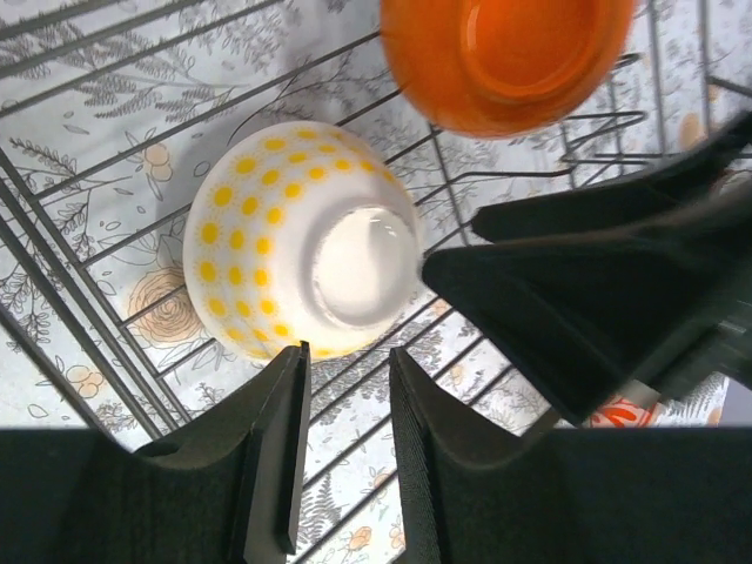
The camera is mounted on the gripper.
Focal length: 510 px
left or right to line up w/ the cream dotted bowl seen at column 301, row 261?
left

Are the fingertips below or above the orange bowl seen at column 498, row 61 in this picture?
below

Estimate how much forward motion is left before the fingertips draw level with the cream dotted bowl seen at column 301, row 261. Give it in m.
0.053m

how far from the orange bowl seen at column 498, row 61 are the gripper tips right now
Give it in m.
0.138m

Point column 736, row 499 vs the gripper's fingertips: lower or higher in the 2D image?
lower

